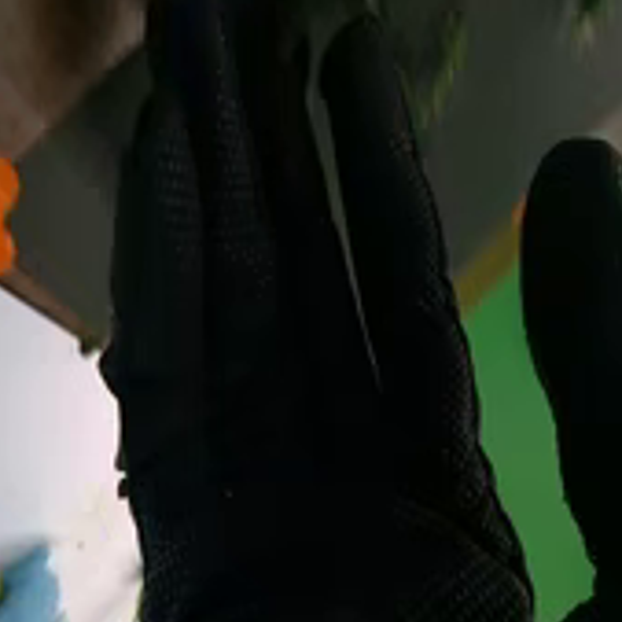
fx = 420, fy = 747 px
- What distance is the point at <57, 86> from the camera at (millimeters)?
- 110 mm.
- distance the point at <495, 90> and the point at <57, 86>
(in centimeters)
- 21 cm or so.
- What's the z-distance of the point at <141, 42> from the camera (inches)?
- Maybe 5 in.
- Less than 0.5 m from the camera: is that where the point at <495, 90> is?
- yes
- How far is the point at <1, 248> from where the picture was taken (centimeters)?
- 12 cm or so.
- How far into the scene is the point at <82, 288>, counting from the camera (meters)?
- Somewhere near 0.15 m.
